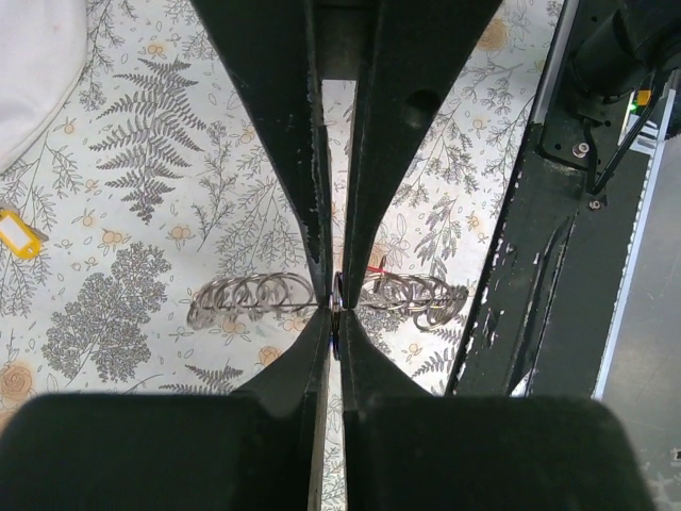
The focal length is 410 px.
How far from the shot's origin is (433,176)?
15.17 inches

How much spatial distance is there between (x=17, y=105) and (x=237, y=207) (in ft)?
0.695

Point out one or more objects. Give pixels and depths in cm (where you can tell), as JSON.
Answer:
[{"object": "flowered table", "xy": [139, 161], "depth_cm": 37.2}, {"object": "keys", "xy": [334, 342]}, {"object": "keyring", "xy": [256, 297]}, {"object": "yellow tag", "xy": [20, 232], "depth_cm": 35.6}]

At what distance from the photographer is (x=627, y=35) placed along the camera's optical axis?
1.086 ft

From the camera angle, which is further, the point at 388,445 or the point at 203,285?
the point at 203,285

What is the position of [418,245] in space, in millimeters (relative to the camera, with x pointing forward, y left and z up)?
(376, -69, 14)

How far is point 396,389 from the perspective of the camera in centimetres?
8.1

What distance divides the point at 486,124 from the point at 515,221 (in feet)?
0.323

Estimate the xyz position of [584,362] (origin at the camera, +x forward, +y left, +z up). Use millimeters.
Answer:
(368, -217, -91)

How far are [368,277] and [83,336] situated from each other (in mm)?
251

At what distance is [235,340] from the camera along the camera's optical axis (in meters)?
0.357

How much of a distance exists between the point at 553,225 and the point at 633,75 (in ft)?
0.466

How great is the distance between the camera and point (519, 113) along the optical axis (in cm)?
39.8

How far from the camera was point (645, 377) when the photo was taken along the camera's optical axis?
0.369 m

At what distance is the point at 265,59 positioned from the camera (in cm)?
8.0

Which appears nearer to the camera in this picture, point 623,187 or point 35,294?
point 35,294

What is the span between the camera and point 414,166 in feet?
1.265

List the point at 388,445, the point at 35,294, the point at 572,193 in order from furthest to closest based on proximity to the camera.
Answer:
the point at 572,193
the point at 35,294
the point at 388,445
